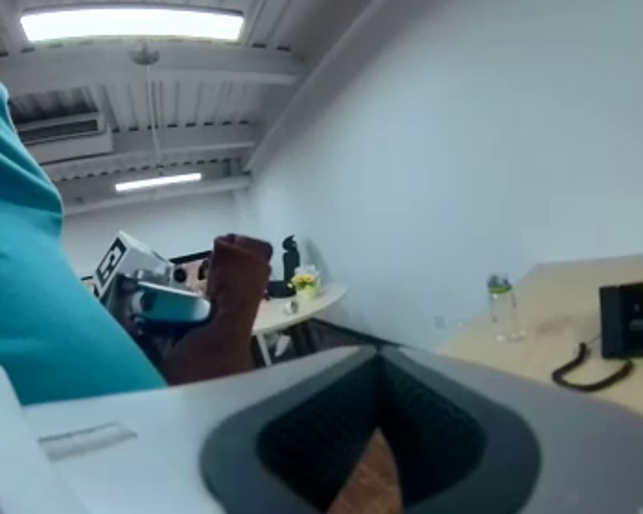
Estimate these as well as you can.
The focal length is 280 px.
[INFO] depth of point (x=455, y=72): 116.3cm
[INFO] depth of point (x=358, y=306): 267.3cm
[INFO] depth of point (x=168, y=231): 474.8cm
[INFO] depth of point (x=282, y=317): 149.1cm
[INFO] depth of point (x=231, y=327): 23.1cm
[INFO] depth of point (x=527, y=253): 112.3cm
